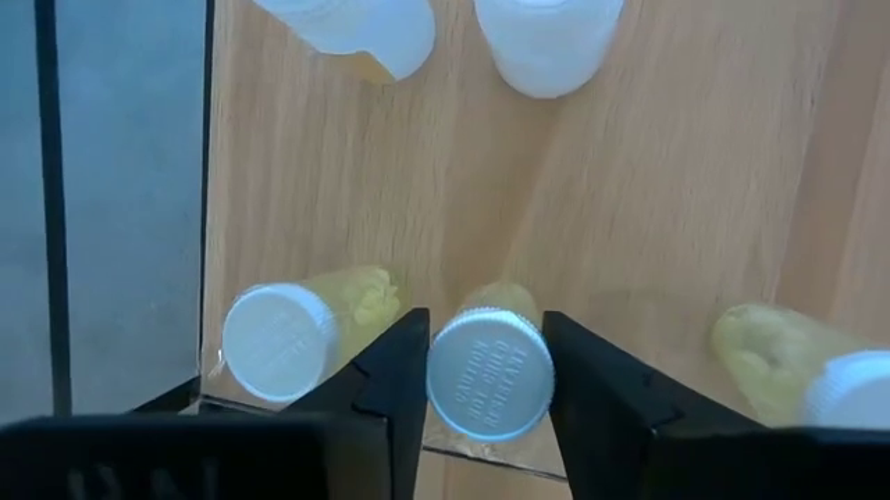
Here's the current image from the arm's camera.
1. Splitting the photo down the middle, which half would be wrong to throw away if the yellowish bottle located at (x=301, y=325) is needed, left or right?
Left
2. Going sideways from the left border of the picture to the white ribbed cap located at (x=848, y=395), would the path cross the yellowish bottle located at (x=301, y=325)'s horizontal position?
Yes
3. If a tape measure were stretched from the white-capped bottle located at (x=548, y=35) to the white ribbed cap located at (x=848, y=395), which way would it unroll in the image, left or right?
Right
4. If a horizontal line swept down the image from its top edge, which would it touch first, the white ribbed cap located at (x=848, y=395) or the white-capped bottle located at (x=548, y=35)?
The white-capped bottle
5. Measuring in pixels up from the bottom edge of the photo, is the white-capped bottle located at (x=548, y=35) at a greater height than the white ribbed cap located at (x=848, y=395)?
Yes
